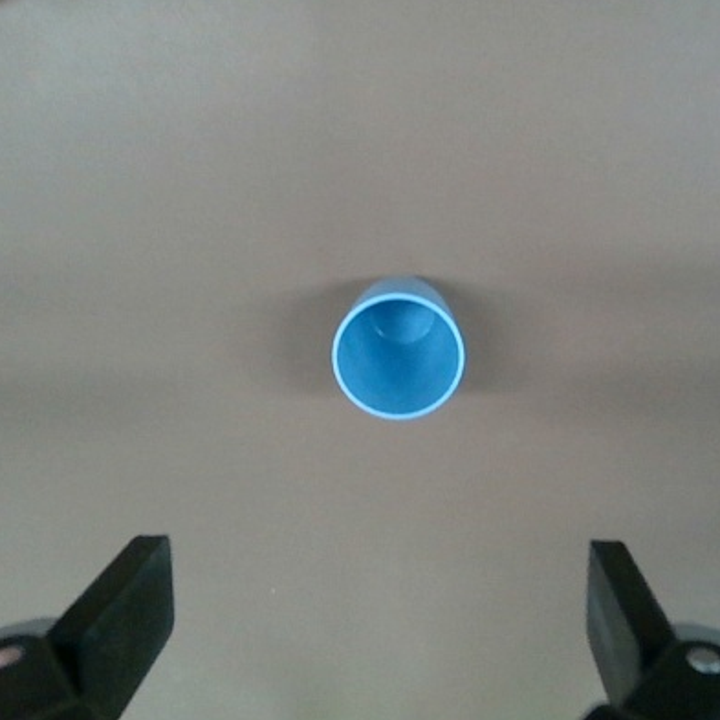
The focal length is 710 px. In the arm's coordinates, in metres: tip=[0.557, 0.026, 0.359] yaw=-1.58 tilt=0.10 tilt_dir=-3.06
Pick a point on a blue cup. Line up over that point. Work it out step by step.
Blue cup: at (398, 350)
Going straight down, the gripper lands at: (407, 291)
Offset right in the image ≈ -0.008 m
Offset up in the image ≈ -0.055 m
Image right, in the arm's axes = (cos(yaw), sin(yaw)) = (cos(-1.58), sin(-1.58)) = (-0.009, -1.000)
Image up, in the arm's axes = (-sin(yaw), cos(yaw)) = (1.000, -0.009)
Move = offset right * image right + offset up * image up = -0.008 * (-0.009, -1.000) + (-0.055) * (1.000, -0.009) = (-0.055, 0.008) m
New position = tip + move = (0.557, 0.026) + (-0.055, 0.008) = (0.502, 0.034) m
Distance to move = sqrt((-0.055)^2 + 0.008^2) = 0.056 m
Lined up to begin with (within 0.02 m)? 0.056 >= 0.02, so no
